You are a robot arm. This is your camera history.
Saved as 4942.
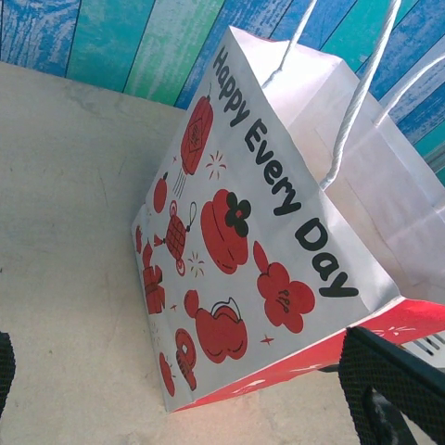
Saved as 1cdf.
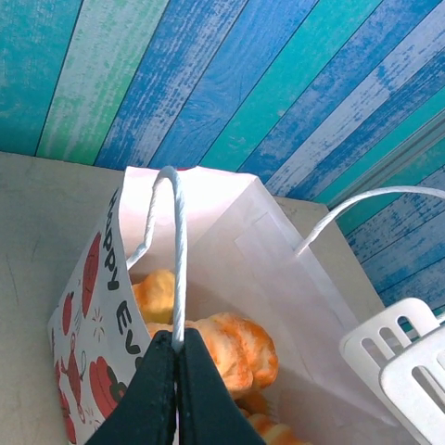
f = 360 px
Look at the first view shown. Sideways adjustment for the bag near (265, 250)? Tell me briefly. Probably 5.3 centimetres to the right.
